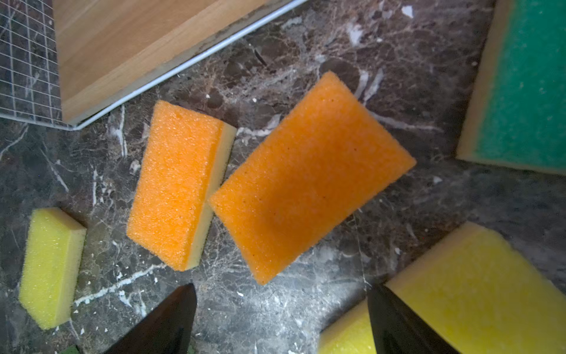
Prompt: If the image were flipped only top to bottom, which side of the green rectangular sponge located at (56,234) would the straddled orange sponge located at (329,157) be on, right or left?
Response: Right

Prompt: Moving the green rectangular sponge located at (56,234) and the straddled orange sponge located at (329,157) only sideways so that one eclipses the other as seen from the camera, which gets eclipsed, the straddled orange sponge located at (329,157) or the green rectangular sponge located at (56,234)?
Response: The green rectangular sponge

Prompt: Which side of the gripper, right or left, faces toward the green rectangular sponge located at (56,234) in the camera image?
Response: Left

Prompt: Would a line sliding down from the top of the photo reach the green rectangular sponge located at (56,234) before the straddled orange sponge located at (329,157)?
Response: No

